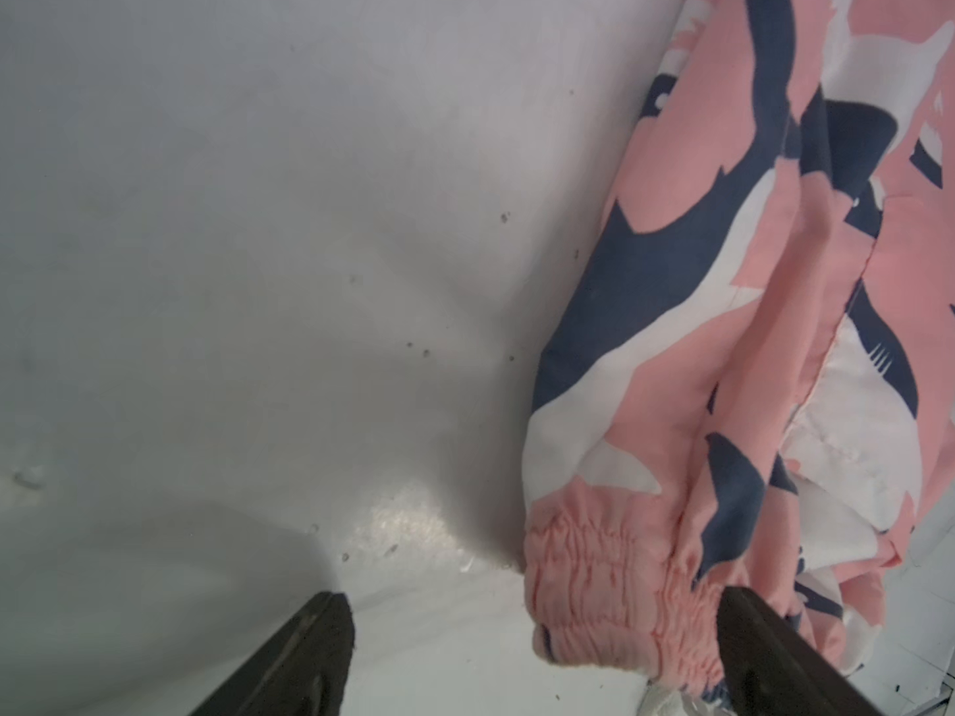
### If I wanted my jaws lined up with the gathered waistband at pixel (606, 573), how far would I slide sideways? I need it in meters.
Roughly 0.02 m right.

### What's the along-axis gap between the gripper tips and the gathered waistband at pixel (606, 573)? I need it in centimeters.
About 1 cm along the axis.

